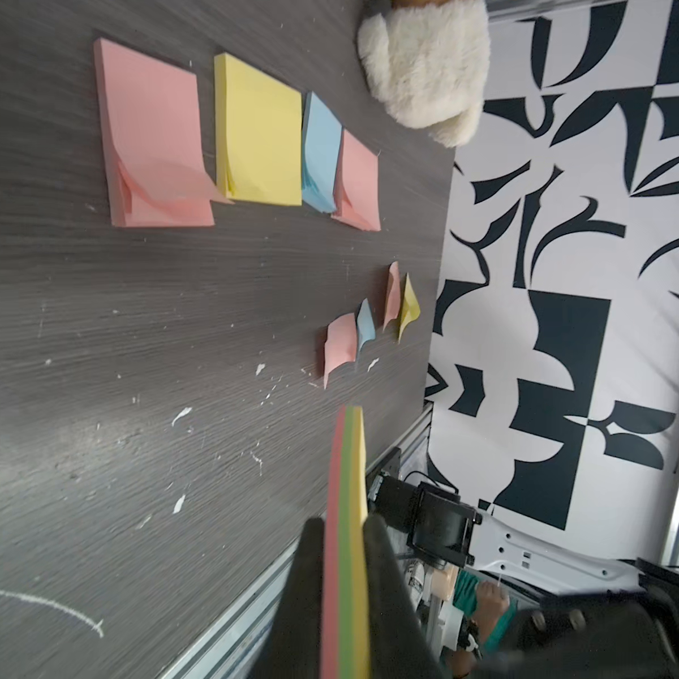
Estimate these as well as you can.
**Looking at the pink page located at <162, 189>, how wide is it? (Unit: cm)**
5.2 cm

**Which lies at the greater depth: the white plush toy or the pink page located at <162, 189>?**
the white plush toy

